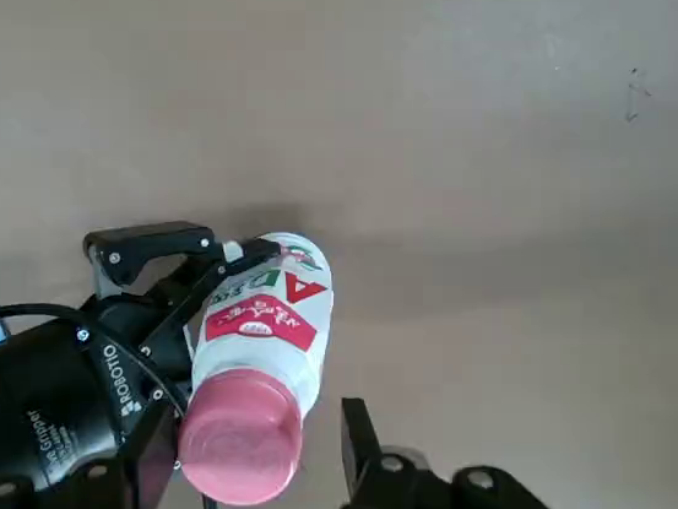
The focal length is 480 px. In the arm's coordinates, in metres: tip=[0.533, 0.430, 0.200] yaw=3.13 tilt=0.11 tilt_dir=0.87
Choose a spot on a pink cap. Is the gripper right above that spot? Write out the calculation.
Pink cap: pixel (239, 434)
Spot straight below the gripper: (261, 414)
Error right in the picture ≈ -0.006 m
Error up in the picture ≈ -0.002 m
Picture right, in the arm's axes = (cos(yaw), sin(yaw)) = (cos(3.13), sin(3.13)) = (-1.000, 0.012)
Picture up, in the arm's axes = (-sin(yaw), cos(yaw)) = (-0.012, -1.000)
Move = error right × picture right + error up × picture up = -0.006 × (-1.000, 0.012) + (-0.002) × (-0.012, -1.000) = (0.006, 0.002) m
Goal = tip + move = (0.533, 0.430) + (0.006, 0.002) = (0.539, 0.432) m
Distance to move = √(0.006² + 0.002²) = 0.006 m
Lined up (within 0.02 m)? 0.006 < 0.02, so yes
